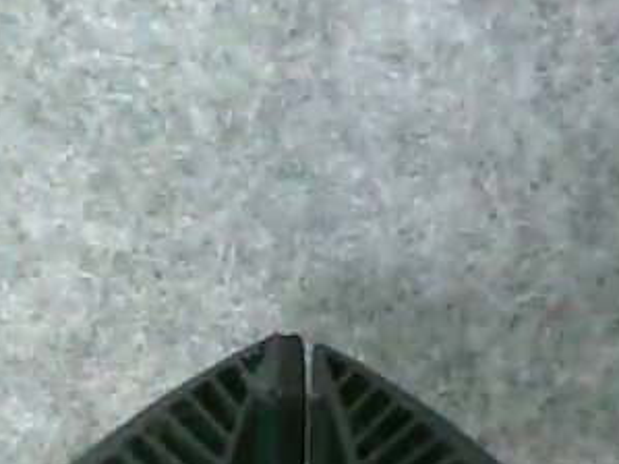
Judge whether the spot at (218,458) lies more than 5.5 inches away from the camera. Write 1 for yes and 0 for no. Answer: 0
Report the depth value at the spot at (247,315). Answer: 13.9 centimetres
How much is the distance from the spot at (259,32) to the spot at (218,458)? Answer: 6.6 centimetres
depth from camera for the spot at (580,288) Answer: 13.6 centimetres
